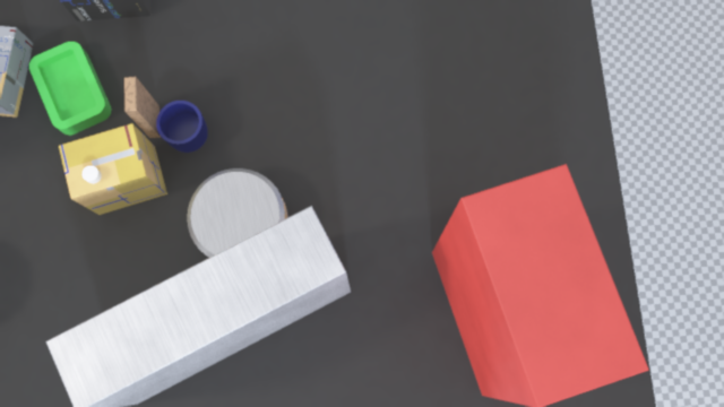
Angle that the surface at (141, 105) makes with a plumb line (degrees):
0°
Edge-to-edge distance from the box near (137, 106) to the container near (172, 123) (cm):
0.5 centimetres
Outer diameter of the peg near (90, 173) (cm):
1.3 centimetres
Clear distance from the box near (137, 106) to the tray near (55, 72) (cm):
3.6 centimetres
